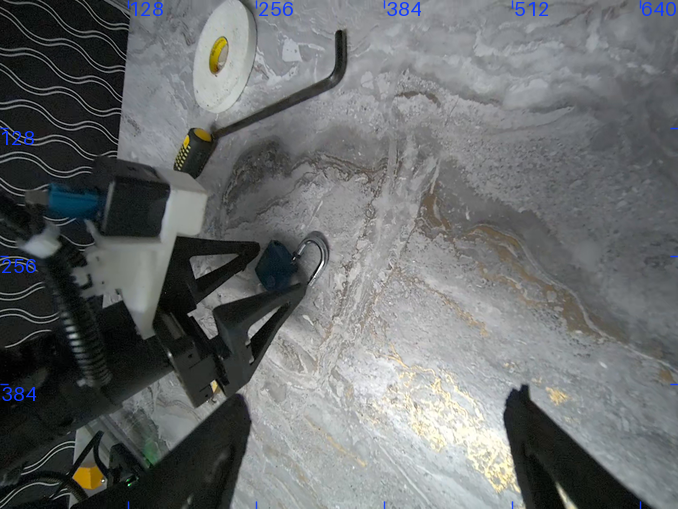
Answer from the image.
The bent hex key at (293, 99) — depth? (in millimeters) 276
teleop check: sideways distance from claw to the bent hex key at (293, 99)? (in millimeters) left by 78
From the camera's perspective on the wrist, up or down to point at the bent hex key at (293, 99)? up
